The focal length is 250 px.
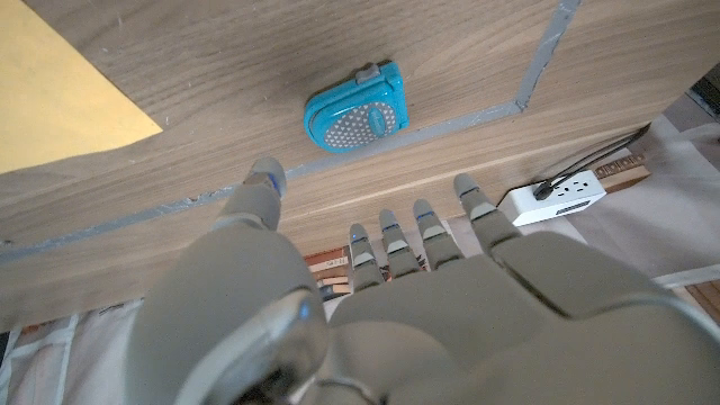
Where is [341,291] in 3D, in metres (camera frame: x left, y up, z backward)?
(0.025, -0.144, -0.472)

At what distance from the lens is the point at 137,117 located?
0.194 metres

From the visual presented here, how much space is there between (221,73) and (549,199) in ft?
1.621

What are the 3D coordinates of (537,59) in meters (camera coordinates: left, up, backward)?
(-0.162, 0.122, -0.222)

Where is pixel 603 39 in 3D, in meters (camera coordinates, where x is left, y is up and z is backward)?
(-0.217, 0.136, -0.219)

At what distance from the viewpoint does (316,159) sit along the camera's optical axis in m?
0.278

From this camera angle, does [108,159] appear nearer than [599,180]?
Yes

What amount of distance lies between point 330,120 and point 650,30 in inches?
11.47

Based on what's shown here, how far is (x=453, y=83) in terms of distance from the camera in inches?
8.96

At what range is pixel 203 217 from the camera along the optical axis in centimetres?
33.1

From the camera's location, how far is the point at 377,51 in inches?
7.39

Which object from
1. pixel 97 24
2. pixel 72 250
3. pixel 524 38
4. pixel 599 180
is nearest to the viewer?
pixel 97 24

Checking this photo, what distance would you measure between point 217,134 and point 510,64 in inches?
10.46

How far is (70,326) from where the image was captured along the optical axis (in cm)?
58.6

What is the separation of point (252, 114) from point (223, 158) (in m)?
0.063

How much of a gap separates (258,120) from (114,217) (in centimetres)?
22.8

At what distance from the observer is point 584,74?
9.79 inches

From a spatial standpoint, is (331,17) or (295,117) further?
(295,117)

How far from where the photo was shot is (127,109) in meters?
0.187

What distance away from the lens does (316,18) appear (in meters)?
0.162

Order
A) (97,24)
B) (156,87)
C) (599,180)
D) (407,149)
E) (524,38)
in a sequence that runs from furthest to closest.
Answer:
1. (599,180)
2. (407,149)
3. (524,38)
4. (156,87)
5. (97,24)

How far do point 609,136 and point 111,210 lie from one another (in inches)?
25.52

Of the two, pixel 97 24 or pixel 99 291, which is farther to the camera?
pixel 99 291
